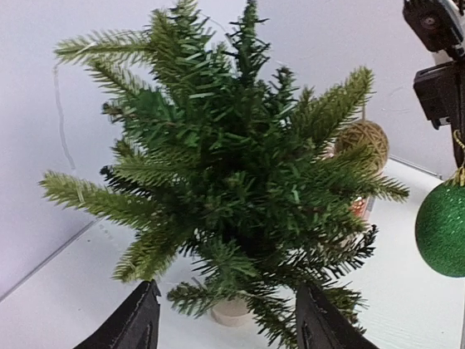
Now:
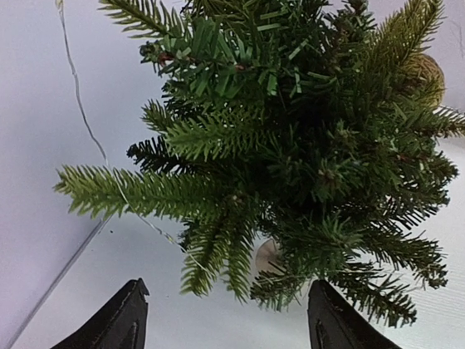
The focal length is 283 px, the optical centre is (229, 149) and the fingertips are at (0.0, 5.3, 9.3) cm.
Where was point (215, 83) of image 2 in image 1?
[145, 134]
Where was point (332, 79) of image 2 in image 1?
[244, 140]
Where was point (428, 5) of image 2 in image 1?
[361, 80]
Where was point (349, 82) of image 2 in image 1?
[261, 144]
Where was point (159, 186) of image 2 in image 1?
[111, 197]
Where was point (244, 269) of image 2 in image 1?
[161, 271]
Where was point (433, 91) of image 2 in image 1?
[363, 157]
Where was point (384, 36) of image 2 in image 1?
[321, 105]
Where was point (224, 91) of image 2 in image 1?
[150, 140]
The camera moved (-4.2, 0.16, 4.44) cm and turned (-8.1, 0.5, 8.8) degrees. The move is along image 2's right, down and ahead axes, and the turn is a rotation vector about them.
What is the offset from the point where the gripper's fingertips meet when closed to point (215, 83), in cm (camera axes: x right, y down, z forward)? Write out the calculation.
Match in image 1: (145, 134)
Lens distortion: small
Without the rotation = (145, 134) rotated by (8.1, -0.5, -8.8) degrees = (137, 107)
Parallax in x = 137 - 215 = -78 px
Pixels from centre = 137 - 229 = -92 px
Depth = (focal length × move right - pixels from centre × move ahead) / parallax = (283 × (-4.2) - (-92) × 4.44) / (-78) = (-1188.6 - (-408.48)) / (-78) = -780.12 / (-78) = 10.0 cm
Right of the camera = (x - centre x) × depth / focal length = (215 - 229) × 10.0 / 283 = -0.5 cm
Down from the camera = (y - centre y) × depth / focal length = (83 - 149) × 10.0 / 283 = -2.3 cm
Offset = (right, down, depth) - fingertips = (-0.5, -2.3, 10.0) - (0.0, 5.3, 9.3) = (-0.5, -7.6, 0.7) cm
Between the fingers? no
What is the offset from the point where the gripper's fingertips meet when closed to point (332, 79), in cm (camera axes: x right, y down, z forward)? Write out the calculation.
Match in image 1: (244, 140)
Lens distortion: small
Without the rotation = (244, 140) rotated by (8.1, -0.5, -8.8) degrees = (237, 98)
Parallax in x = 237 - 332 = -95 px
Pixels from centre = 237 - 229 = 8 px
Depth = (focal length × move right - pixels from centre × move ahead) / parallax = (283 × (-4.2) - 8 × 4.44) / (-95) = (-1188.6 - 35.52) / (-95) = -1224.12 / (-95) = 12.9 cm
Right of the camera ≈ 5.0 cm
Down from the camera ≈ -3.4 cm
Offset = (right, down, depth) - fingertips = (5.0, -3.4, 12.9) - (0.0, 5.3, 9.3) = (5.0, -8.7, 3.6) cm
Between the fingers? no
